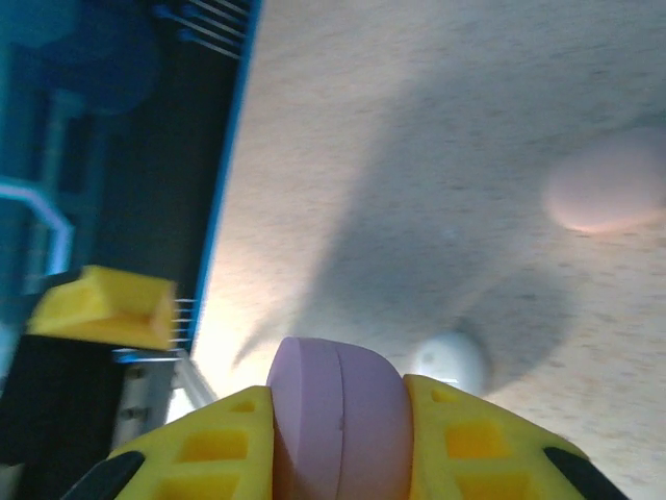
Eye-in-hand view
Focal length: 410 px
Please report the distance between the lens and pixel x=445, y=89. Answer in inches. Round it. 12in
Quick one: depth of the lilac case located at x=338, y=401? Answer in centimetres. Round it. 7cm
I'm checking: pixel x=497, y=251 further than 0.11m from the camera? Yes
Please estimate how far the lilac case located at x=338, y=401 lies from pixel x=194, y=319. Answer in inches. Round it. 28in
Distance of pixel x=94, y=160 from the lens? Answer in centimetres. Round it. 60cm
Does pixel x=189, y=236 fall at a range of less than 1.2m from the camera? Yes
